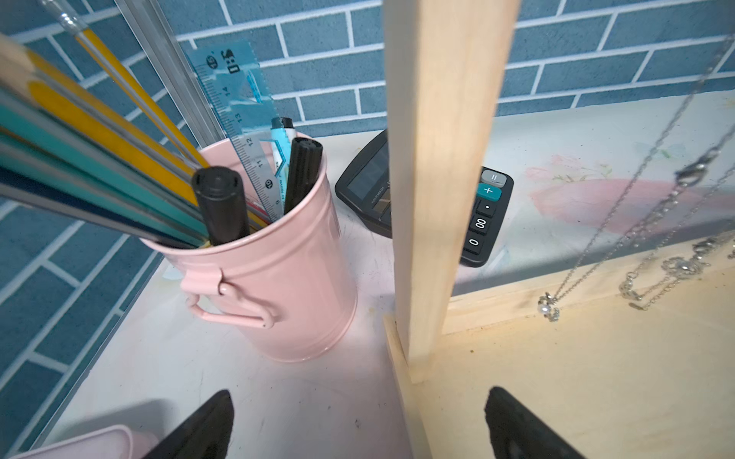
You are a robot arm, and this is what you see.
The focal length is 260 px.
Input: If the arm reached for the image centre instead of the sparkly pendant located at (x=547, y=301), which way would it need to shift to reach the sparkly pendant located at (x=547, y=301), right or left?
[1] left
[2] right
Output: [2]
Input: Suppose the robot is aiming for the sparkly pendant located at (x=547, y=301) but is positioned above the pink pencil cup located at (x=276, y=281) by mistake. To fix this, should it move right or left?
[1] left
[2] right
Output: [2]
